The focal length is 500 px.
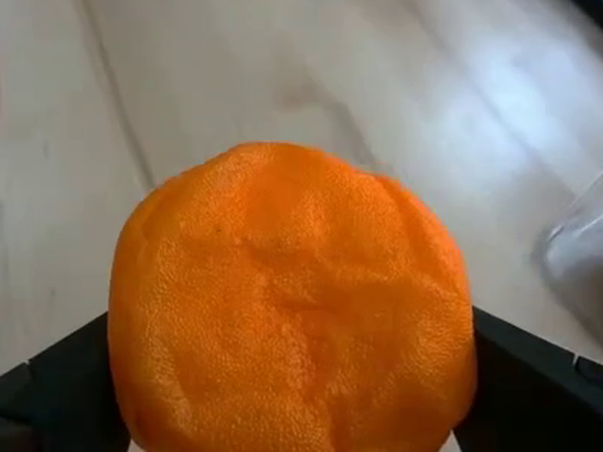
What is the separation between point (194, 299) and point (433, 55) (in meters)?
0.294

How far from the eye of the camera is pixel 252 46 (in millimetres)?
294

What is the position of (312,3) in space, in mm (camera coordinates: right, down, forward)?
(7, -146, 330)

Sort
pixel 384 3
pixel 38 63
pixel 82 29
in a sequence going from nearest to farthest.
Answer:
pixel 38 63, pixel 82 29, pixel 384 3

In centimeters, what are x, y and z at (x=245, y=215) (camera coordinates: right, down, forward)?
(-1.0, -0.2, 8.7)

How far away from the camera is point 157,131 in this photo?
0.243 meters

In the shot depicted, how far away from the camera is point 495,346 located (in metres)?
0.083

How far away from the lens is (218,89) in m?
0.268

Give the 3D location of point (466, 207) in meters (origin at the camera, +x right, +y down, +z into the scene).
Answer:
(0.083, -0.009, 0.263)

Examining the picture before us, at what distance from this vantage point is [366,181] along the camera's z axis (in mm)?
94

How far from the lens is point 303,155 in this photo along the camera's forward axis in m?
0.096

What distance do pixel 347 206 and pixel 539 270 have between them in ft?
0.638

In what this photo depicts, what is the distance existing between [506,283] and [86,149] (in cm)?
20.9

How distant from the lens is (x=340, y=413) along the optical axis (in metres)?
0.076

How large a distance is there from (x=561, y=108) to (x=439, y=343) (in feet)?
0.966

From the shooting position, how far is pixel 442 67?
322 millimetres

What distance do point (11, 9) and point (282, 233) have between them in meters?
0.272

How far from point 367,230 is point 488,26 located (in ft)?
1.068

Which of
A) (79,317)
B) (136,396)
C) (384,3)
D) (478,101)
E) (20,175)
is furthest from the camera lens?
(384,3)

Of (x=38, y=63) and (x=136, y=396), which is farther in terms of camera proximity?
(x=38, y=63)

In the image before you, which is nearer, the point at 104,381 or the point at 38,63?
the point at 104,381

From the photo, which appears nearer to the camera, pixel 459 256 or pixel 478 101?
pixel 459 256

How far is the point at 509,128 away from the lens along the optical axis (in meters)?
0.304
